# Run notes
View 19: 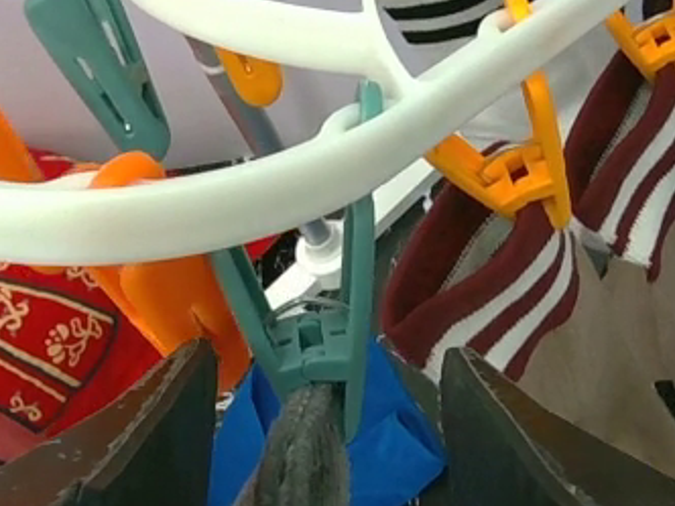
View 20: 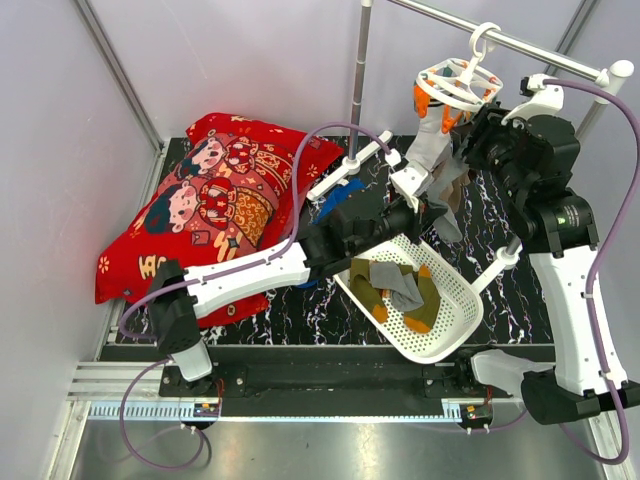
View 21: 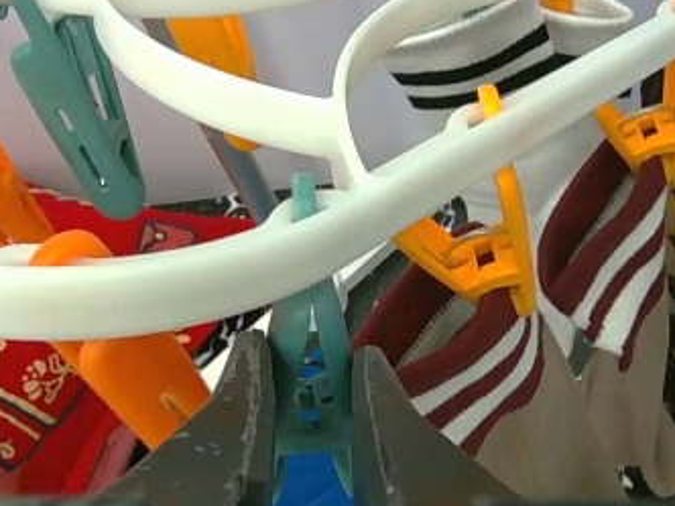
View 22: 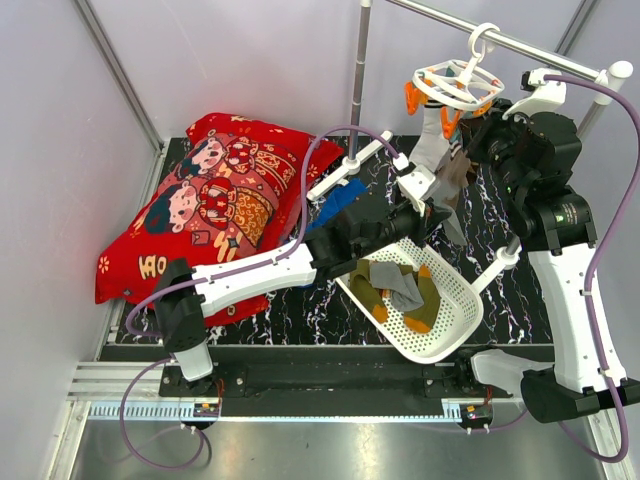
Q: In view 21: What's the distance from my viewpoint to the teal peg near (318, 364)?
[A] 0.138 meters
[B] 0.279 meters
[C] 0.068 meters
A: A
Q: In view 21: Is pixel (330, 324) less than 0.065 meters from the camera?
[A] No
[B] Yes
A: A
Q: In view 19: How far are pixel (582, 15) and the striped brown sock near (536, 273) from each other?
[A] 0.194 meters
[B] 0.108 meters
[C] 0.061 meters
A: C
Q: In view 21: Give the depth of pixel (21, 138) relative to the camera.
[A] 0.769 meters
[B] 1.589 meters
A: A
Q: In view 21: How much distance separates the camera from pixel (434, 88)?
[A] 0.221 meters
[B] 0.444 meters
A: A
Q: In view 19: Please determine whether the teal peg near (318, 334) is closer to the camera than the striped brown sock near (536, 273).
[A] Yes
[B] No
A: A
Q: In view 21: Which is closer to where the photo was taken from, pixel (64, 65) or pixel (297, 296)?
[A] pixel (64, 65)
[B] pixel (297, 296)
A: B
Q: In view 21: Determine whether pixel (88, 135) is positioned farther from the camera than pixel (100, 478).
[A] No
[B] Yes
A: A
